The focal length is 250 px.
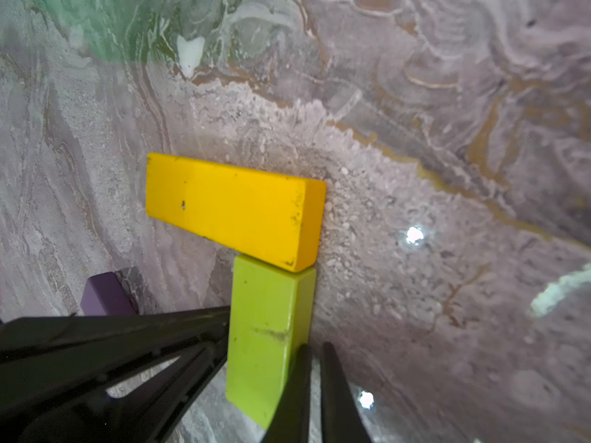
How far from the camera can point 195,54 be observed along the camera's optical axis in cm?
12.2

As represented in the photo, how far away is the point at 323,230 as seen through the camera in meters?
0.094

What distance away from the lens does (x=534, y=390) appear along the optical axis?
6.3cm

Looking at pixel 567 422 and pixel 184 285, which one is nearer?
pixel 567 422

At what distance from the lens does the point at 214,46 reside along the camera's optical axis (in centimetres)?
11.5

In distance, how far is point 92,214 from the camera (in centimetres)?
20.0

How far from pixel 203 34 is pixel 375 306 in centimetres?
13.4

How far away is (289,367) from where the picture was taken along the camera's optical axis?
0.092 m

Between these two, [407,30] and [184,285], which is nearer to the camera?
[407,30]

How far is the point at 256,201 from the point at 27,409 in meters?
0.082

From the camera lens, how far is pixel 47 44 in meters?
0.215

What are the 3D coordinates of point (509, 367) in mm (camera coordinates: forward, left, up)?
(66, -60, -38)

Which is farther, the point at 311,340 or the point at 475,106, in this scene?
the point at 311,340

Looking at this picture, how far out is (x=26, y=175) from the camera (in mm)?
273

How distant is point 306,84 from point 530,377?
10.9cm

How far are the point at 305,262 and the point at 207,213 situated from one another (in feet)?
0.150

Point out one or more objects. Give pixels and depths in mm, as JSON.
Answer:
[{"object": "purple block", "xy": [106, 293], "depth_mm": 175}]

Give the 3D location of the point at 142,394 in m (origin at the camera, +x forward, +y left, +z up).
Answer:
(0.115, 0.066, -0.071)
